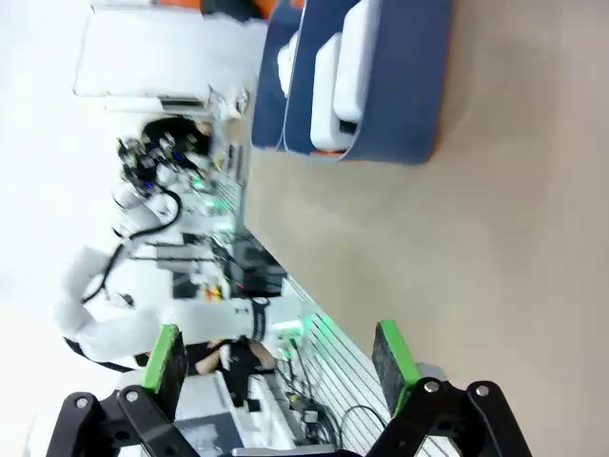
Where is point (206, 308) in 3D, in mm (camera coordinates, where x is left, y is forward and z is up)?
(265, 892, -199)

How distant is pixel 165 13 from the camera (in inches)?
113.69

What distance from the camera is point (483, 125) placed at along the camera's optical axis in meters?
0.265

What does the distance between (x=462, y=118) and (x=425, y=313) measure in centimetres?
19.5

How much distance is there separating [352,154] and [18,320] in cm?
473.9

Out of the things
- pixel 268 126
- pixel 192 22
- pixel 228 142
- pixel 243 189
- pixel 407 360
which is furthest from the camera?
pixel 192 22

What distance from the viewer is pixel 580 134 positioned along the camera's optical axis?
0.177m

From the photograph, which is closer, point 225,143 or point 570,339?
point 570,339

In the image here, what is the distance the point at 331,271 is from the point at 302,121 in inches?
8.99

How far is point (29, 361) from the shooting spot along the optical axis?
2.861 meters

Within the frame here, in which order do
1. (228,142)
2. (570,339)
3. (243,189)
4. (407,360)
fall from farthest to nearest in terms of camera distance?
1. (228,142)
2. (243,189)
3. (570,339)
4. (407,360)

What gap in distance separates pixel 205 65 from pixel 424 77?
11.668ft

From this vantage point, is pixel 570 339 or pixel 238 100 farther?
pixel 238 100

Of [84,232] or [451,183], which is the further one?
[84,232]

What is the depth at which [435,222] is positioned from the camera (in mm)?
323

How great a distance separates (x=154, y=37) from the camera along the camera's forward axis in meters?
2.946

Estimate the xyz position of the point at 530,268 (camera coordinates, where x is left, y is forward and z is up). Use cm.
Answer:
(-17.0, 22.0, -2.5)

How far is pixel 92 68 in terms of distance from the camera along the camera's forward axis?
2.829 m

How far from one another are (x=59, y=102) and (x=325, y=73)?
3.865 m

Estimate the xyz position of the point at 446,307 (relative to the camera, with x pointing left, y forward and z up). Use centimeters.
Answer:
(-13.4, 30.2, -6.8)

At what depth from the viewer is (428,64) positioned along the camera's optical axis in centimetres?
28.5

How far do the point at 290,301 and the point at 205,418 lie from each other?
24.36 inches

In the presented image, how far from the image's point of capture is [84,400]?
0.076m
